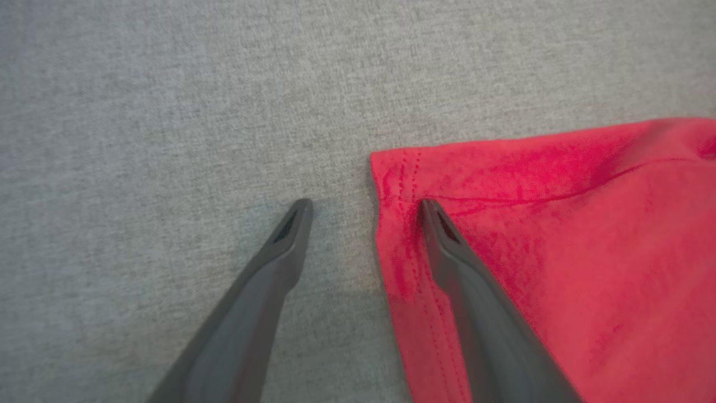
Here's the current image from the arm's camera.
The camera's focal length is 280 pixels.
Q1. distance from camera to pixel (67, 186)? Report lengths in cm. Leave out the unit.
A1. 8.2

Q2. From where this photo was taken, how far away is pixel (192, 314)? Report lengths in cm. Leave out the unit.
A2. 8.4

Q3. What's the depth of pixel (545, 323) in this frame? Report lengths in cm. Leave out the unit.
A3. 9.5

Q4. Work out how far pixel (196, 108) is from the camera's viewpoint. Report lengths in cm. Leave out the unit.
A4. 8.8

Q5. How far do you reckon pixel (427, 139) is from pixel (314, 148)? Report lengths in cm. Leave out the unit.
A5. 3.9

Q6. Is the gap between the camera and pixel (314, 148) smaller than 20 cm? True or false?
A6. True.

